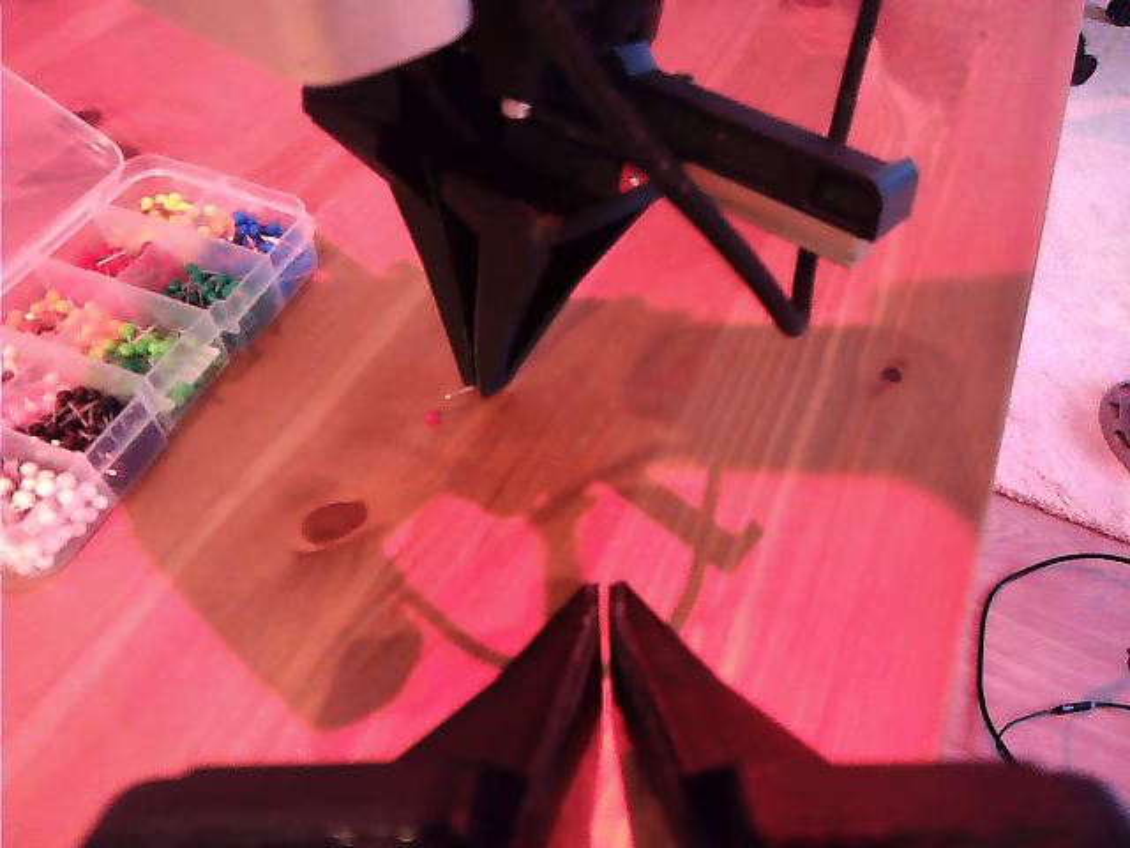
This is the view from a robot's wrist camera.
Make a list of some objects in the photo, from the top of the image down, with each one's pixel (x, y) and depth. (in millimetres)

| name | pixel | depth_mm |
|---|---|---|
| black cable | [571, 52] | 135 |
| clear plastic compartment box | [138, 280] | 229 |
| white rug | [1054, 456] | 1127 |

